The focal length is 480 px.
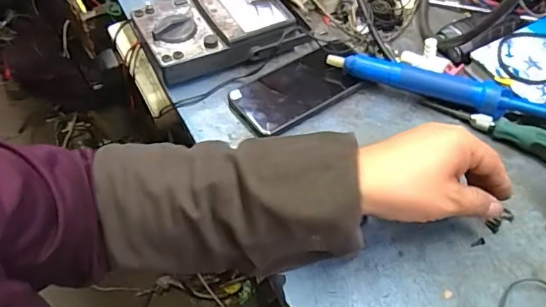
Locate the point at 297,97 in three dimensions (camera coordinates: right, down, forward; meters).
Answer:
(0.027, -0.062, 0.528)

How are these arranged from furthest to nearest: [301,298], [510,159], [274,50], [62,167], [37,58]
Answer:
1. [37,58]
2. [274,50]
3. [510,159]
4. [301,298]
5. [62,167]

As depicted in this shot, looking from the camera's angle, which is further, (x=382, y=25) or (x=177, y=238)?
(x=382, y=25)

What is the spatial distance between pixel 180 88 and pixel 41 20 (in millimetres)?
1301

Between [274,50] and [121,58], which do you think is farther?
[121,58]

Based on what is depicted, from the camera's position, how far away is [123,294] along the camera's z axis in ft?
4.064

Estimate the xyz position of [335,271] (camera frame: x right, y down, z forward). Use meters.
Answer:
(0.054, 0.101, 0.410)

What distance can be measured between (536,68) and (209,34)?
0.369m

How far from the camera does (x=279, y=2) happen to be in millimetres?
577

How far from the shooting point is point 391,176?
0.355 metres

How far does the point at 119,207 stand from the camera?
1.217 feet

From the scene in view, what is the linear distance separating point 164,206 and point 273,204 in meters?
0.084

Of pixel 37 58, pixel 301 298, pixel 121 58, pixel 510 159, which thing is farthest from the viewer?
pixel 37 58

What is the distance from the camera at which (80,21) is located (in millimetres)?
785

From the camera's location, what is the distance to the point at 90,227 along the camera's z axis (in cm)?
37.1

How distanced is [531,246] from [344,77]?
10.28 inches

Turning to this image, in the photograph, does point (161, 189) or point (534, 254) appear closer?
point (161, 189)

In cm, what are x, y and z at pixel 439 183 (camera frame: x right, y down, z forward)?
(12.4, 2.2, 35.3)

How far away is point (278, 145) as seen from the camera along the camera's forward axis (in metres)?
0.378

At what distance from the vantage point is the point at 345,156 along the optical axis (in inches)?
13.80

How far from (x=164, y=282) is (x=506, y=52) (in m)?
0.995

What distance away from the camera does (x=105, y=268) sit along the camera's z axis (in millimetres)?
398

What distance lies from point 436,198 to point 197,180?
179 mm
